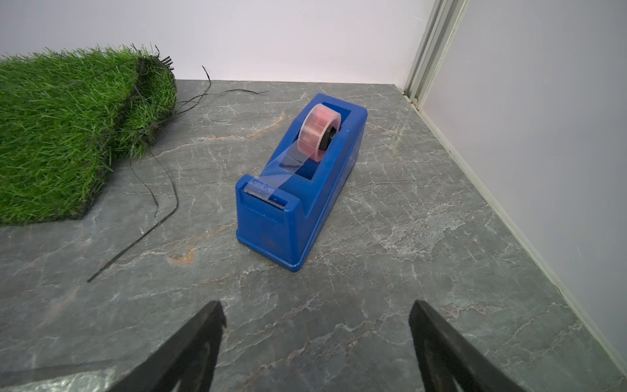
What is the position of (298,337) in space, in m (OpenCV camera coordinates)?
(-0.011, 0.092, 0.147)

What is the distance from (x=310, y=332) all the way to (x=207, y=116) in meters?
0.288

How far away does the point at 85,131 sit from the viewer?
21.2 cm

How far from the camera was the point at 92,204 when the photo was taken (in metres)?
0.202

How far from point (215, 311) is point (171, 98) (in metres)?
0.295

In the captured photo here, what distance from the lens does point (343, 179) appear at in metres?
0.221

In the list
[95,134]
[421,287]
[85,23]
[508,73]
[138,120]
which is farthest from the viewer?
[85,23]

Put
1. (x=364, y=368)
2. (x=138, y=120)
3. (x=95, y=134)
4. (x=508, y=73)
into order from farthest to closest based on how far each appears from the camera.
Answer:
(x=508, y=73) → (x=138, y=120) → (x=95, y=134) → (x=364, y=368)

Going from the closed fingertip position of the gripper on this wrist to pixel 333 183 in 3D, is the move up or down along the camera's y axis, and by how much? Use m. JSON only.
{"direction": "up", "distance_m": 0.057}

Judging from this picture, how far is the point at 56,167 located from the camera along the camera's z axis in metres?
0.197

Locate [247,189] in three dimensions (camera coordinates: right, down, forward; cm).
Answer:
(-4.5, -0.1, 14.5)

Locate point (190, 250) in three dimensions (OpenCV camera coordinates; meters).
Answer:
(-0.103, 0.046, 0.181)

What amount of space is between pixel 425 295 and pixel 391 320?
0.036 meters

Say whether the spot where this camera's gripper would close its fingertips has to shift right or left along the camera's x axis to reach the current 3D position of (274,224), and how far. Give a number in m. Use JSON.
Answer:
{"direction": "left", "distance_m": 0.029}

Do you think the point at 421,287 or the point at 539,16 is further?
the point at 539,16

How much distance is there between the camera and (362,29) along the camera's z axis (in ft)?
1.205

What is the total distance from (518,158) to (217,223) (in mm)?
347

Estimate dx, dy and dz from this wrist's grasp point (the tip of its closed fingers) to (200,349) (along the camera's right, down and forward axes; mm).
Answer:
(-42, 3, -16)

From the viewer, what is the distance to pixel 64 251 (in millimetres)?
174

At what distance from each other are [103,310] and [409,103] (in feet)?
1.456

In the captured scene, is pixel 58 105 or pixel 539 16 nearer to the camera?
pixel 58 105

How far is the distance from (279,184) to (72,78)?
0.279m

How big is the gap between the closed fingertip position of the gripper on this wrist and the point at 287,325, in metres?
0.069

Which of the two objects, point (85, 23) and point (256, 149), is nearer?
point (256, 149)

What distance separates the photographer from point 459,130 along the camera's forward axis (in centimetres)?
33.8

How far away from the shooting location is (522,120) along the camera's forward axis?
0.881ft

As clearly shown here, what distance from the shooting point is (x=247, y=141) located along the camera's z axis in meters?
0.278
